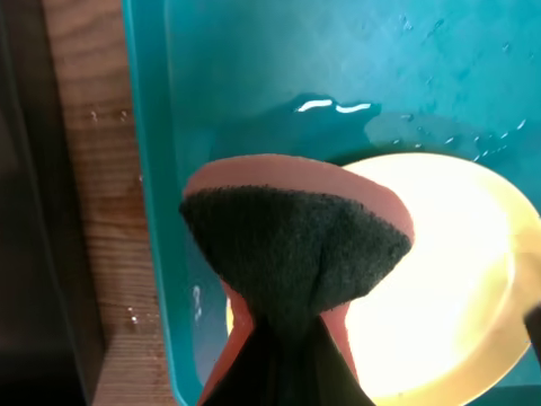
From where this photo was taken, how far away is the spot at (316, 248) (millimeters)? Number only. 83
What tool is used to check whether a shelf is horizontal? A spirit level
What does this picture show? A pinched pink and dark green sponge is over a pale yellow dish in a wet turquoise tray, with a wooden surface to the left.
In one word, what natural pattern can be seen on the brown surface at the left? Woodgrain
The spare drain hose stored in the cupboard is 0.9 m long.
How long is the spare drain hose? 0.9 m
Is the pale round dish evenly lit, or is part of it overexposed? Part of it is overexposed
